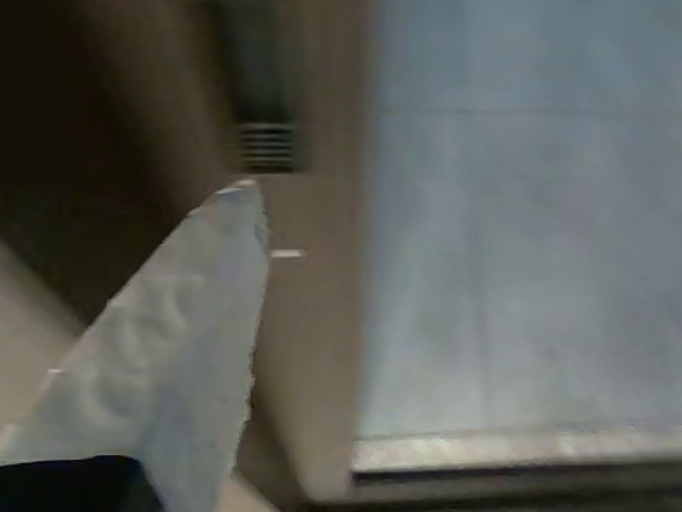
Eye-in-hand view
pixel (x=657, y=405) z-depth = 1.17 metres
the floor track located at (x=557, y=496) z distance from camera = 1.10 metres
lens-to-pixel (x=548, y=471) distance = 1.12 metres
measured depth of pixel (x=566, y=253) = 1.26 metres
measured depth of pixel (x=568, y=149) = 1.32 metres
pixel (x=478, y=261) range from camera = 1.25 metres
estimated depth of pixel (x=501, y=344) = 1.21 metres
depth at pixel (x=655, y=221) = 1.28 metres
